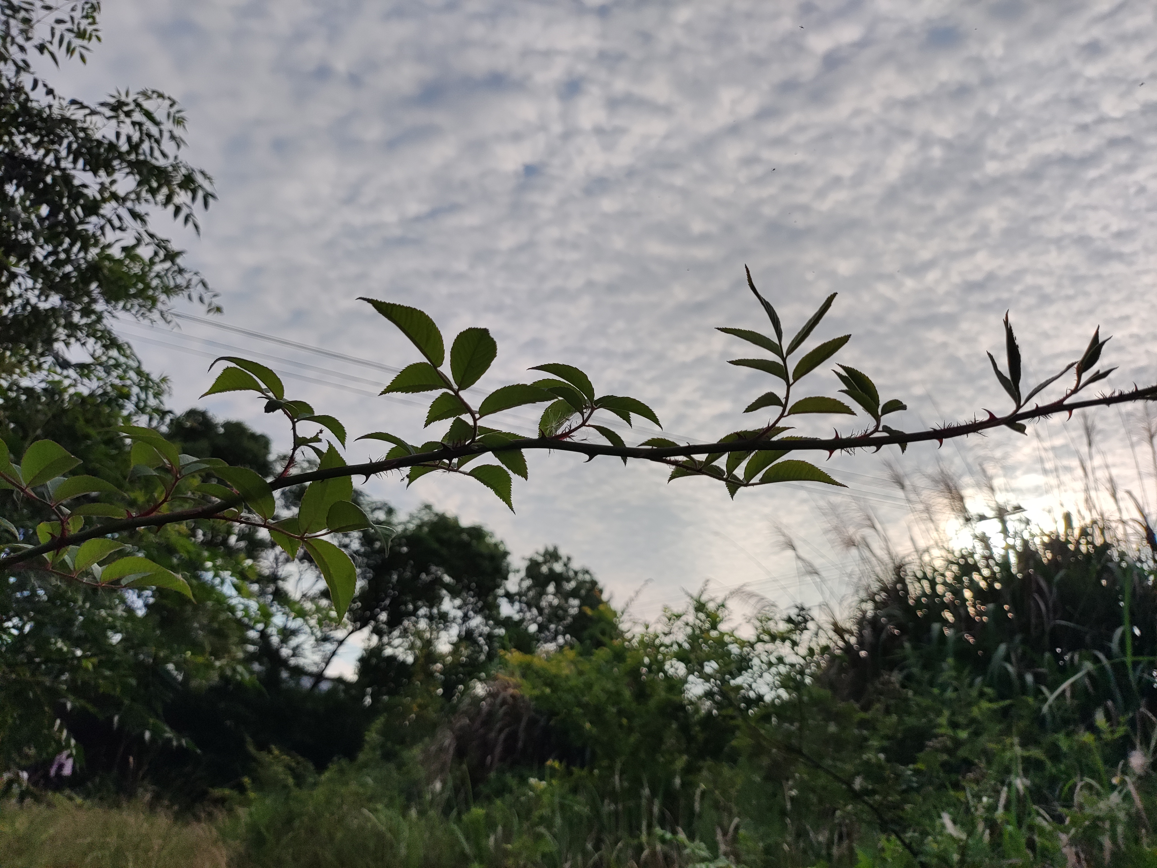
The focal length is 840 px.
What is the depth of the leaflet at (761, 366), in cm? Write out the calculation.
Endpoints: (727, 361), (787, 379)
True size ≈ 3.2 cm
Size in the image = sqrt((787 - 727)^2 + (379 - 361)^2) = 63 px
Distance from the camera = focal length * true size / size in the image = 840 * 3.2 / 63 = 42.7 cm
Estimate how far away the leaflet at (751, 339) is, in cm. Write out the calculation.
Endpoints: (716, 327), (782, 355)
True size ≈ 3.6 cm
Size in the image = sqrt((782 - 716)^2 + (355 - 327)^2) = 72 px
Distance from the camera = focal length * true size / size in the image = 840 * 3.6 / 72 = 42.0 cm
